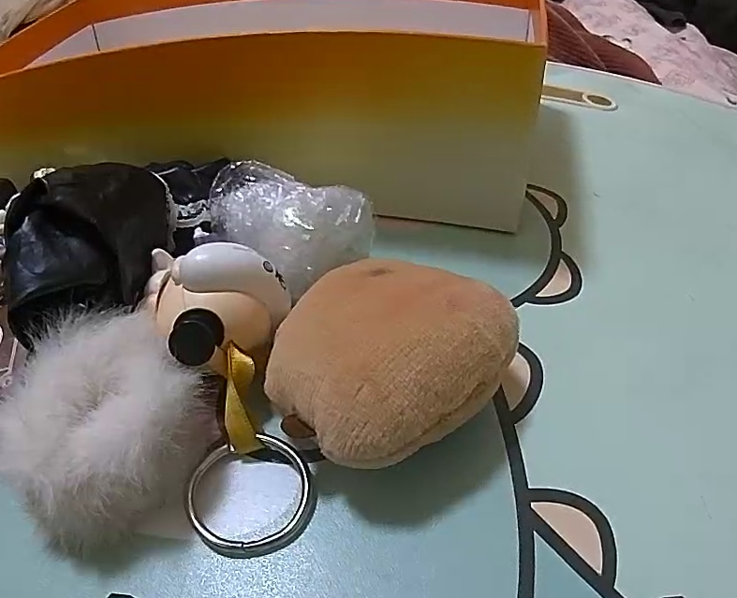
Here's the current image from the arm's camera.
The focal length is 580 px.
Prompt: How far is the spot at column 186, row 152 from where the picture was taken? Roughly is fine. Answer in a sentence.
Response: The picture puts the spot at column 186, row 152 at a depth of 18 centimeters.

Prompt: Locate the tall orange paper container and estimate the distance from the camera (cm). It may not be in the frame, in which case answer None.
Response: column 249, row 93, 16 centimeters

